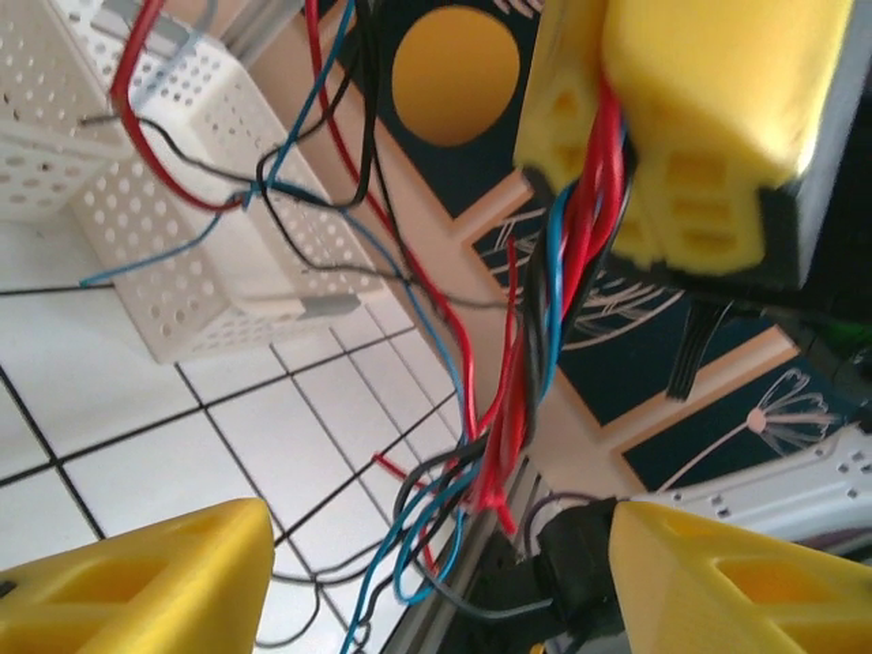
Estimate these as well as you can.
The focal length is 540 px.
lateral delta fingertips to the white perforated plastic basket at (49, 82)
1) left: 0.243 meters 2) right: 0.243 meters
Answer: 1
Compute the distance along the gripper's forward axis from the finger tips to the white perforated plastic basket at (49, 82).
1) 0.297 meters 2) 0.465 meters 3) 0.190 meters 4) 0.122 meters
Answer: 1
For pointing straight at the white perforated plastic basket at (49, 82), is the needed shift up or down in the camera frame?
1) up 2) down
Answer: 1
